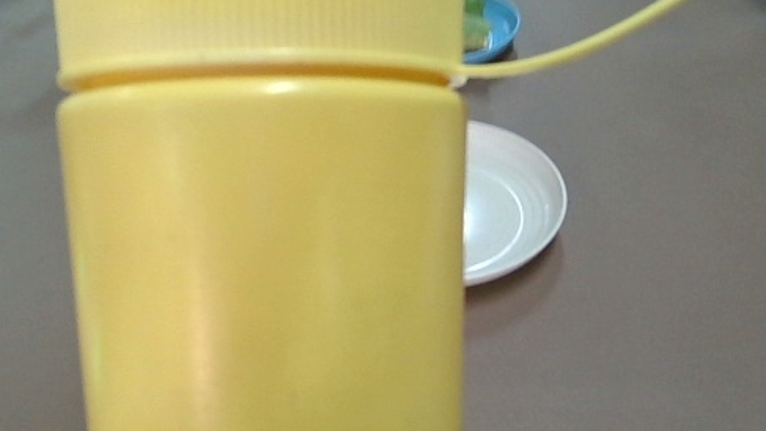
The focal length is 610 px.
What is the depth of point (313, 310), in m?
0.072
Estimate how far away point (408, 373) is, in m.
0.078
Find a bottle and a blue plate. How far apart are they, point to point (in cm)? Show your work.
Bottle: pixel (263, 120), depth ≈ 6.7 cm
Blue plate: pixel (500, 11), depth ≈ 70.8 cm
Difference in the image plane ≈ 33.9 cm
Depth difference = 70.8 - 6.7 = 64.1 cm
Straight-line distance = √(difference in the image plane² + depth difference²) = √(33.9² + 64.1²) = 72.5 cm
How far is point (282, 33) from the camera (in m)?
0.068
